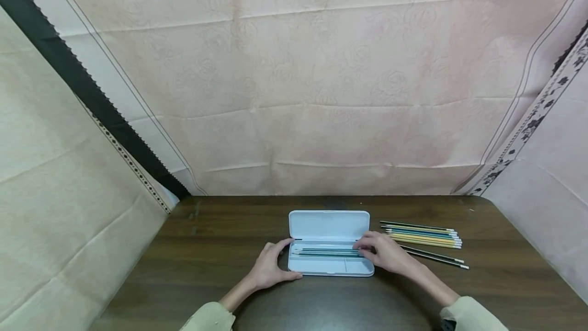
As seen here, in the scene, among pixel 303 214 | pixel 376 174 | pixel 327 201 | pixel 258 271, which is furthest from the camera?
pixel 327 201

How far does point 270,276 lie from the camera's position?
1.531 feet

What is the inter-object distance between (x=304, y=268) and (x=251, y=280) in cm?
13.0

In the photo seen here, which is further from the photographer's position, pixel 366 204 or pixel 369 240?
pixel 366 204

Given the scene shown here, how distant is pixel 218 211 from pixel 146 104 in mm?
390

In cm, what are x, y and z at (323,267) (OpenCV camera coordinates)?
(6.6, 26.5, 51.4)

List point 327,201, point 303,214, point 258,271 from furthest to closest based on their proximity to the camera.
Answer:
point 327,201, point 303,214, point 258,271

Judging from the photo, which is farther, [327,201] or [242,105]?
[327,201]

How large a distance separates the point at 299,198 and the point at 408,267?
0.38 m

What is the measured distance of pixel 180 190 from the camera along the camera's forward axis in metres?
0.74

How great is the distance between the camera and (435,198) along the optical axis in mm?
697

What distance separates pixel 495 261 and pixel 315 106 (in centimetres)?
57.7

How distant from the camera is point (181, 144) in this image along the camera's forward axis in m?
0.57

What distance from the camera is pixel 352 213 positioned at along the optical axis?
543 mm

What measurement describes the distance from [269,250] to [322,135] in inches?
13.04

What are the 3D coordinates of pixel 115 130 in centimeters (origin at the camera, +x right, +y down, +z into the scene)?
(-41.7, -9.1, 50.5)

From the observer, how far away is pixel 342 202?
69.6 centimetres

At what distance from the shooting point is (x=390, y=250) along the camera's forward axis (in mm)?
458

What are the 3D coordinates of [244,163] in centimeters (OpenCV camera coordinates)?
(-14.5, -0.6, 62.1)

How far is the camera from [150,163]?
59.7cm

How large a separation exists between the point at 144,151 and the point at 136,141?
3.9 cm

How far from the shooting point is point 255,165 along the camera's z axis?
24.74 inches

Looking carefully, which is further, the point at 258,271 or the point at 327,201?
the point at 327,201
